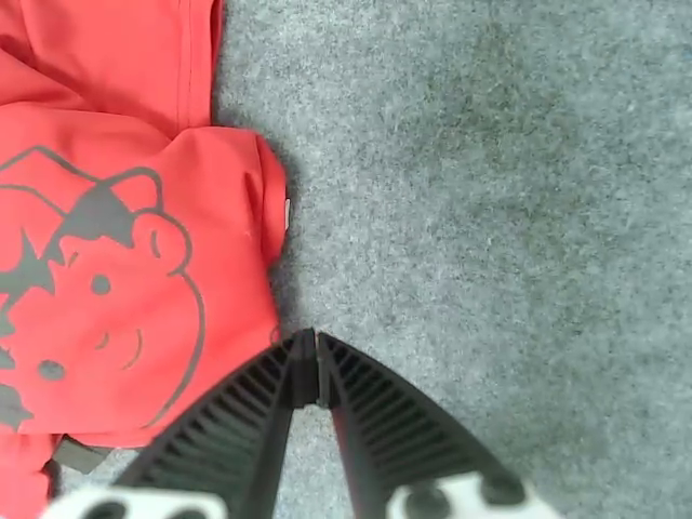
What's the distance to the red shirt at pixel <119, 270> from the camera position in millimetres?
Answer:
Around 197 mm.
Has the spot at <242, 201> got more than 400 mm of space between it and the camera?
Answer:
No.
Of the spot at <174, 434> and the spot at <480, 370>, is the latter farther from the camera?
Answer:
Yes.
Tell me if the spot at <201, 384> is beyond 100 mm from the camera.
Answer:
Yes.
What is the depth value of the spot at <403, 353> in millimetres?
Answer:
Around 250 mm.
